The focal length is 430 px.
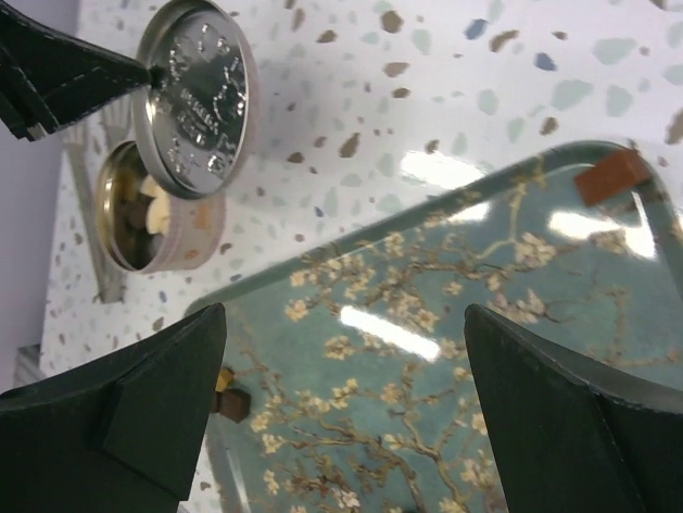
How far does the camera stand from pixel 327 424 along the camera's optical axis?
378 mm

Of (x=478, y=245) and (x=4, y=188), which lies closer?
(x=478, y=245)

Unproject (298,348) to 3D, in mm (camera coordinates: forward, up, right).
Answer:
(394, -85, -40)

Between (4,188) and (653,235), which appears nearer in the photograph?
(653,235)

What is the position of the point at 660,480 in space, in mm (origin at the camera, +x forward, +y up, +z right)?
(57, -31, 44)

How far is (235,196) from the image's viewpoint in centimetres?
44.0

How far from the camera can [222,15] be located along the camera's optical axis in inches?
11.07

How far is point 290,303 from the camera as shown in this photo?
0.397 metres

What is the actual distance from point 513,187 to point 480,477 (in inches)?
8.26

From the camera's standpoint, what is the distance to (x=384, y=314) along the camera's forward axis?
0.344 metres

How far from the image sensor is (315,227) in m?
0.387

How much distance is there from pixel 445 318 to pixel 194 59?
0.263 m

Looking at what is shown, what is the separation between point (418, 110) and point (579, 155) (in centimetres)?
12.2

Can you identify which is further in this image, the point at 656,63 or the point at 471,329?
the point at 656,63

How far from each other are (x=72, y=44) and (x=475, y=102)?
282 millimetres

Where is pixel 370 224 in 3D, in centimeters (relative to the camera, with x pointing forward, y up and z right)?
(33.3, 2.5, 2.3)

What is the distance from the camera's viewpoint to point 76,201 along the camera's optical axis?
60.9cm

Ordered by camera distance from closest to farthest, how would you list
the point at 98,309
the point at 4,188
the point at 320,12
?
the point at 320,12, the point at 98,309, the point at 4,188

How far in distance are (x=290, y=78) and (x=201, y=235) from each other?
0.569ft

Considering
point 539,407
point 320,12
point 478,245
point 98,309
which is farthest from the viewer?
point 98,309

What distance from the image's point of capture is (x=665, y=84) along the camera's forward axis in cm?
24.7

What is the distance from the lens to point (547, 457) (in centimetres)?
8.5

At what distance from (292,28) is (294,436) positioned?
1.239 feet
